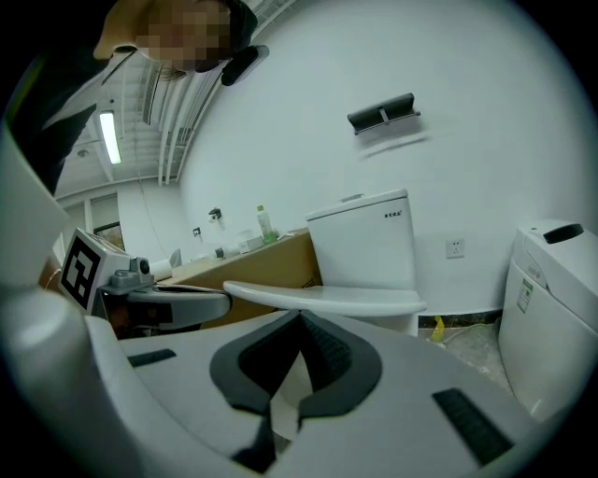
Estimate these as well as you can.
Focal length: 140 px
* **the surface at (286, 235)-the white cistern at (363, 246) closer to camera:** white cistern at (363, 246)
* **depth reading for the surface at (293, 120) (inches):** 27.5
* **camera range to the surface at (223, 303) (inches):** 5.2
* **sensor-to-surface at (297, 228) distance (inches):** 35.2
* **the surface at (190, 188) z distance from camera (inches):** 85.1
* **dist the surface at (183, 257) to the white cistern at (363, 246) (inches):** 148.4
